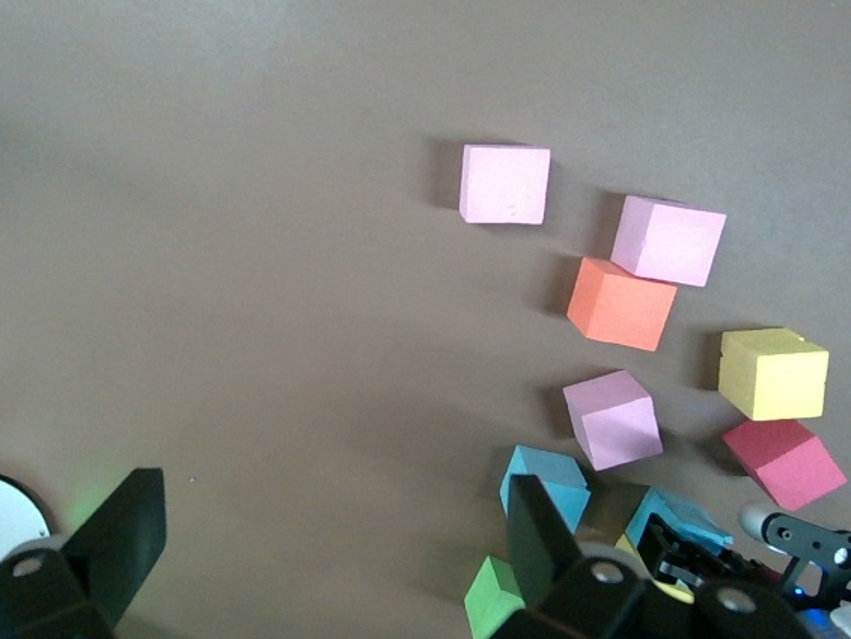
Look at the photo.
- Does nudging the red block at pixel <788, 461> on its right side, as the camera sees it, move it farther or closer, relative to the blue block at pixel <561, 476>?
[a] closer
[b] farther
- a
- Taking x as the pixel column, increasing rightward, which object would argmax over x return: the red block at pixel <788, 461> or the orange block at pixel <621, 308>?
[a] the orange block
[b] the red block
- b
